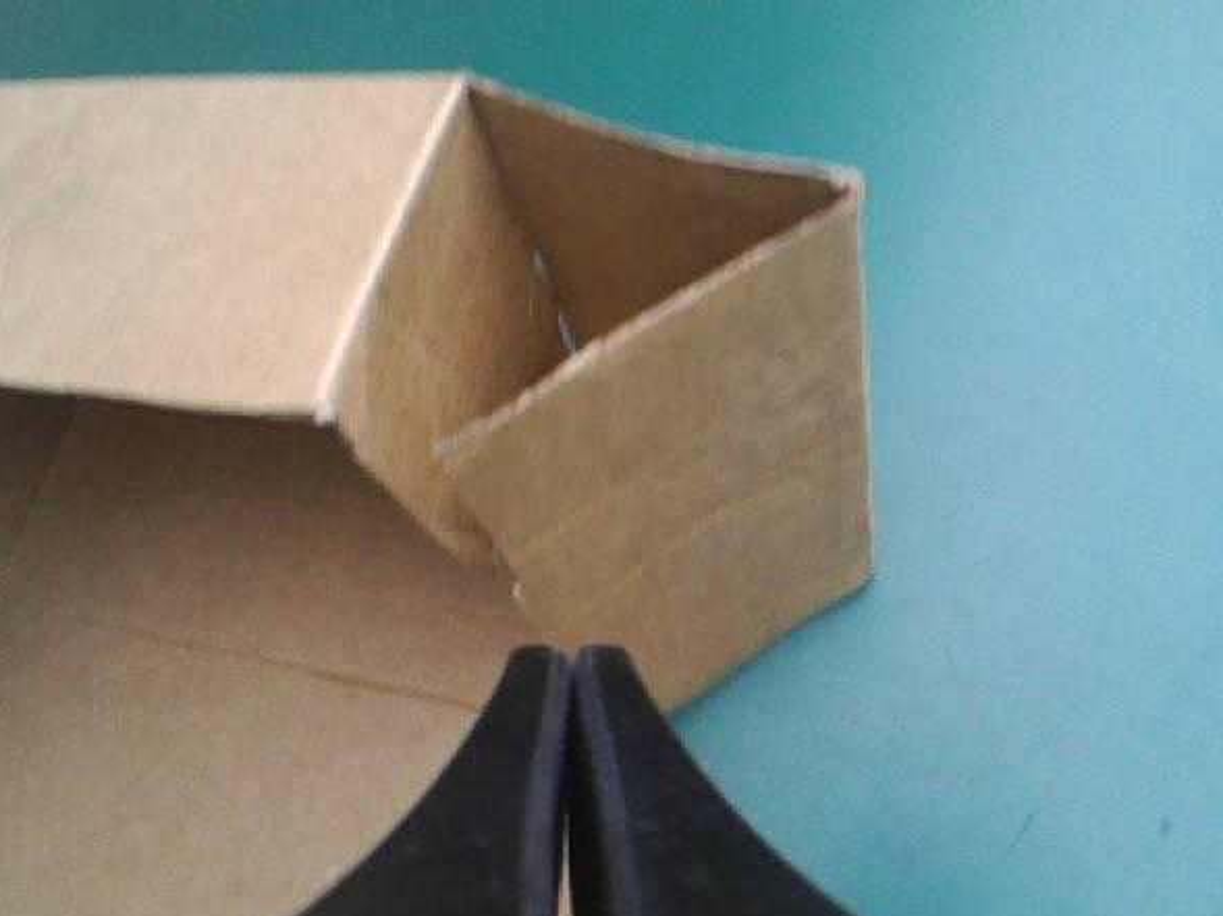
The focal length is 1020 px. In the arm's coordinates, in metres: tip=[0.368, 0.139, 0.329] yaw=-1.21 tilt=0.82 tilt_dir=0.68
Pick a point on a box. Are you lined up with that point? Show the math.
Box: at (316, 393)
Where the gripper would land if it went straight down: (785, 832)
Offset right in the image ≈ -0.073 m
Offset up in the image ≈ 0.078 m
Image right, in the arm's axes = (cos(yaw), sin(yaw)) = (cos(-1.21), sin(-1.21)) = (0.353, -0.936)
Image up, in the arm's axes = (-sin(yaw), cos(yaw)) = (0.936, 0.353)
Move = offset right × image right + offset up × image up = -0.073 × (0.353, -0.936) + 0.078 × (0.936, 0.353) = (0.047, 0.096) m
New position = tip + move = (0.368, 0.139) + (0.047, 0.096) = (0.415, 0.235) m
Distance to move = √(0.047² + 0.096²) = 0.107 m
Lined up (within 0.02 m)? 0.107 ≥ 0.02, so no
